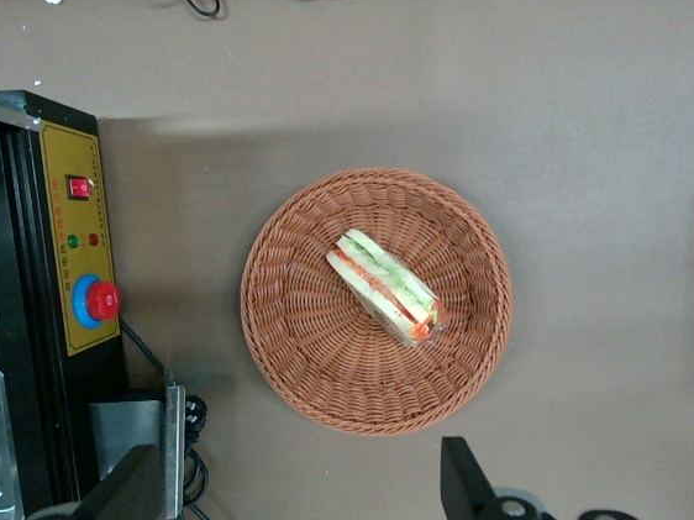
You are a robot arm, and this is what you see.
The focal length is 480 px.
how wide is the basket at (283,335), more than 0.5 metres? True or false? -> false
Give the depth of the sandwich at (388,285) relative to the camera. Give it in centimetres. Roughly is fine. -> 47 centimetres
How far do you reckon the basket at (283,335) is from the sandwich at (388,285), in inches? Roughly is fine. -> 6 inches
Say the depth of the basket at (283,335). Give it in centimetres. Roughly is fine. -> 56 centimetres
